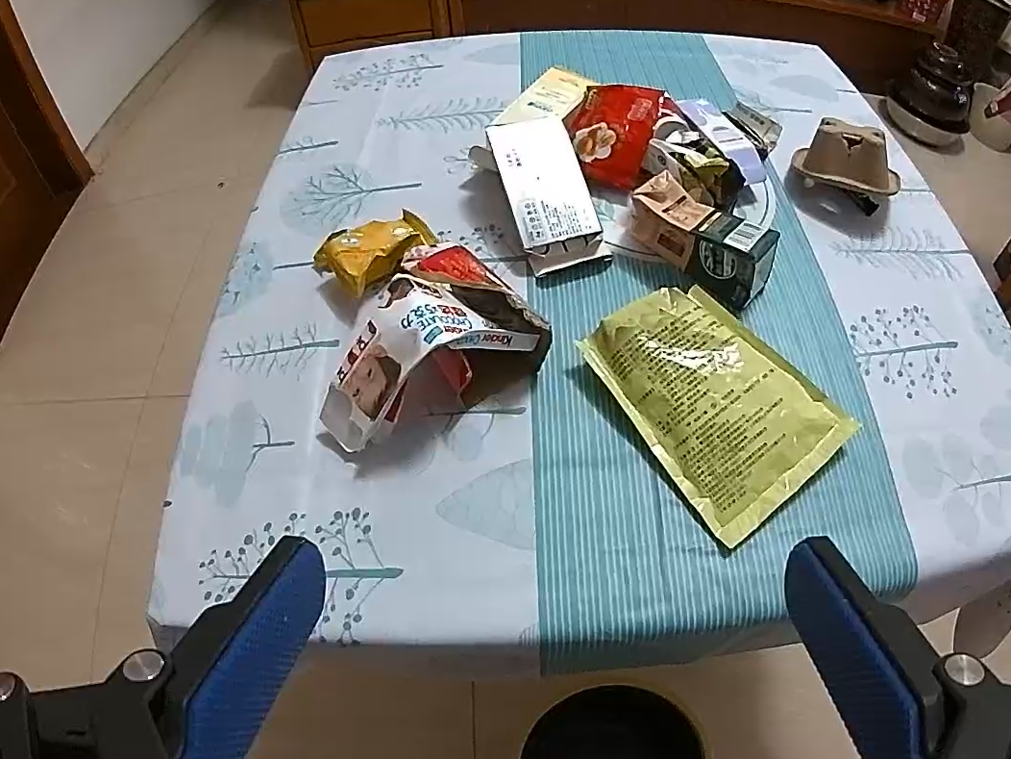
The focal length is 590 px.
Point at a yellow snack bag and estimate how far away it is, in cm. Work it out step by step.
Position in the image: (725, 413)
Opposite edges: (622, 307), (796, 490)
Size in the image = sqrt((796 - 622)^2 + (490 - 307)^2) = 253 px
True size ≈ 15.0 cm
Depth = focal length * true size / size in the image = 590 * 15.0 / 253 = 35.0 cm
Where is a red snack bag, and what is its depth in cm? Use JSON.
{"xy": [612, 122], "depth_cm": 44.8}
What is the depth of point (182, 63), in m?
2.114
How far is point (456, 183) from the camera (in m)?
0.476
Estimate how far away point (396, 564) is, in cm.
30.8
